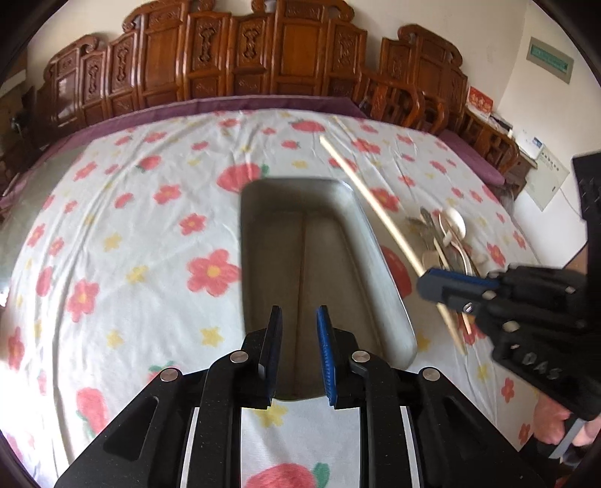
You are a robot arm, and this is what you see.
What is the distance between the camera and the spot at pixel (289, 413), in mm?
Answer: 154 mm
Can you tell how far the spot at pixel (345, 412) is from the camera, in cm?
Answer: 15.8 cm
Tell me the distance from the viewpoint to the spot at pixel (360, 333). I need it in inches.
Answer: 8.0 in
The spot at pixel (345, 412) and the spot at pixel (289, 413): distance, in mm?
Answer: 47 mm
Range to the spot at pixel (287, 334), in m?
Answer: 0.195 m
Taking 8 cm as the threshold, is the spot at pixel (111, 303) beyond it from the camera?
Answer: yes
